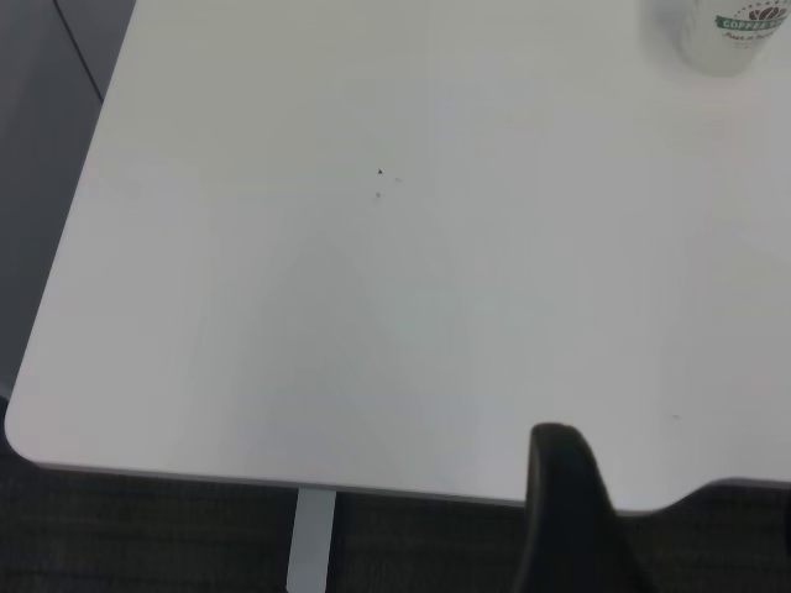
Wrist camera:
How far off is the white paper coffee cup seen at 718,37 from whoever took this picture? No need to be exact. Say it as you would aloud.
fifty-six centimetres
